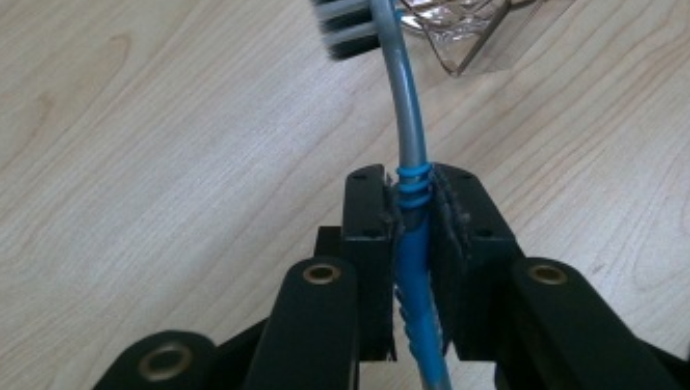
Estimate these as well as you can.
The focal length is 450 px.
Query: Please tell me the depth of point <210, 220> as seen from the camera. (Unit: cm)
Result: 18.4 cm
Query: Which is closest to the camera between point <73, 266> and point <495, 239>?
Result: point <495, 239>
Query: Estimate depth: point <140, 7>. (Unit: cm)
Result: 20.1 cm
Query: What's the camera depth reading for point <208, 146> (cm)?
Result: 18.9 cm
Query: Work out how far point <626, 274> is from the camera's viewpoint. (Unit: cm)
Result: 17.0 cm
